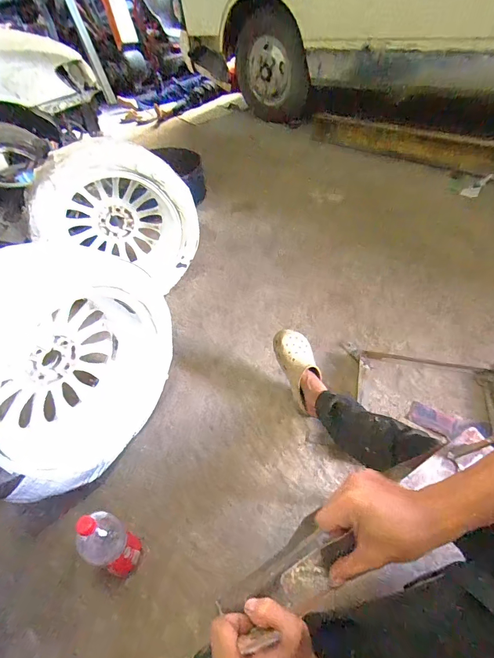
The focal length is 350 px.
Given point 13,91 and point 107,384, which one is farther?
point 13,91

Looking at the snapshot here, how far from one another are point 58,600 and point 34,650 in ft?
0.291

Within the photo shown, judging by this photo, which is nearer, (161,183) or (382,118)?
(161,183)

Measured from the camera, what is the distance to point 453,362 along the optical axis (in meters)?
1.200

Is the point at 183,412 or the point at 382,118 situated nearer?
the point at 183,412

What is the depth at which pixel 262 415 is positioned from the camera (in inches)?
42.96

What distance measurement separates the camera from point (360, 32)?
6.513 feet

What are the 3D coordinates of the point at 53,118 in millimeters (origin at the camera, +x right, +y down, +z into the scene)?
(-1170, -1271, 2132)

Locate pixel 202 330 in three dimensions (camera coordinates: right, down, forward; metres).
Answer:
(-0.188, 0.006, 1.482)

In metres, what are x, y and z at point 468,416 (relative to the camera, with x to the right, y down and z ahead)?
(0.639, 0.252, 1.022)

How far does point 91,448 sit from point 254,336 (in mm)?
645

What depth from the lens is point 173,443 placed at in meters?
1.055

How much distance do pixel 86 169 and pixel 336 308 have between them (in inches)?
41.41

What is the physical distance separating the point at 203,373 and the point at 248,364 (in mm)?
157

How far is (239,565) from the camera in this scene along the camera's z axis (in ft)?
2.660

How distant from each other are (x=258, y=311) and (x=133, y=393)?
56.3 cm

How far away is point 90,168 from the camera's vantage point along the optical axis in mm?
1221

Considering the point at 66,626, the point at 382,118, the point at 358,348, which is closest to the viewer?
the point at 66,626

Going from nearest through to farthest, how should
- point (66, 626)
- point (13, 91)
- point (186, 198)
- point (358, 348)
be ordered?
point (66, 626)
point (358, 348)
point (186, 198)
point (13, 91)

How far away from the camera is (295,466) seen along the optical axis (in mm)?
972

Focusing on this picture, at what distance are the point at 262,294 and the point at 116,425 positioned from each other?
77.1 cm

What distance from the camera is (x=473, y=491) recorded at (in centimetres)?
30.1

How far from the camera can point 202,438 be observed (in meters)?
1.051
